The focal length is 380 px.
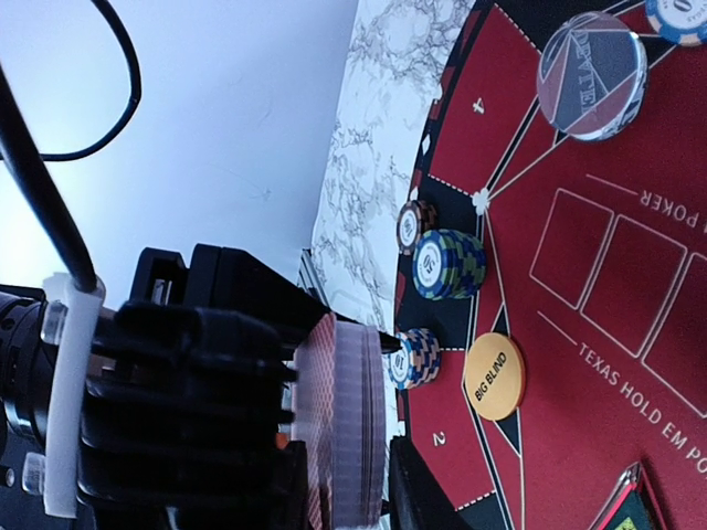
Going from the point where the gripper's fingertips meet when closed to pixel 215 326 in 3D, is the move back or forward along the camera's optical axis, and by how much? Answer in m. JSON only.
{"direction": "back", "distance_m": 0.052}

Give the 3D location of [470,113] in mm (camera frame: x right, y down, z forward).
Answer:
(82, -98, 228)

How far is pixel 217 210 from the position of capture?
0.65 metres

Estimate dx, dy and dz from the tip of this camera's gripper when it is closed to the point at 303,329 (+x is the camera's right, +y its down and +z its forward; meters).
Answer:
(-0.015, -0.028, 0.037)

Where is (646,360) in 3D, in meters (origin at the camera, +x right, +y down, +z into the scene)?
(0.112, 0.036, 0.107)

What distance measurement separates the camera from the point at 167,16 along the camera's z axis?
0.47 m

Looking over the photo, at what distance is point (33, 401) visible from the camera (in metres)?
0.09

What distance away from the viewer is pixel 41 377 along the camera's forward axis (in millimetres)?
94

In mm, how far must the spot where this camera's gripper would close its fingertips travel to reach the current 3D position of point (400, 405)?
216

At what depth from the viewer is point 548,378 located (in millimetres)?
155

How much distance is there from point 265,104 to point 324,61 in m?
0.12

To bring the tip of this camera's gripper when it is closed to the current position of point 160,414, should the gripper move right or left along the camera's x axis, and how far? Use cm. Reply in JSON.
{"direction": "left", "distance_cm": 2.0}

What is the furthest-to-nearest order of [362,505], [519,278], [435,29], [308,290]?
[308,290], [435,29], [519,278], [362,505]

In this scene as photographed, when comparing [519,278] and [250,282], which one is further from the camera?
[519,278]

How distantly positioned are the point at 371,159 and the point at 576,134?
277mm

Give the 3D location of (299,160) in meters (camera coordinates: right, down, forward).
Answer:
(-0.076, -0.173, 0.631)

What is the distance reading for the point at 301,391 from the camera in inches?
4.60

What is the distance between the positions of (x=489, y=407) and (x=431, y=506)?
0.14m

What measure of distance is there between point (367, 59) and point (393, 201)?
0.22 metres

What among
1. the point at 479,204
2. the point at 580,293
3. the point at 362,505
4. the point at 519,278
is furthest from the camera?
the point at 479,204

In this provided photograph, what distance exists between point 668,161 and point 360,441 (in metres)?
0.14

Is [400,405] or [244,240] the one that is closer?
[400,405]

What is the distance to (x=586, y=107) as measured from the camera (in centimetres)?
13.2

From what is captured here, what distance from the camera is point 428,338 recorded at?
0.25 metres

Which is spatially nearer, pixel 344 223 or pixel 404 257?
pixel 404 257

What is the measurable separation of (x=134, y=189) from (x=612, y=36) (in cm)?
68.3

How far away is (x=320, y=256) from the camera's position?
1.912 feet
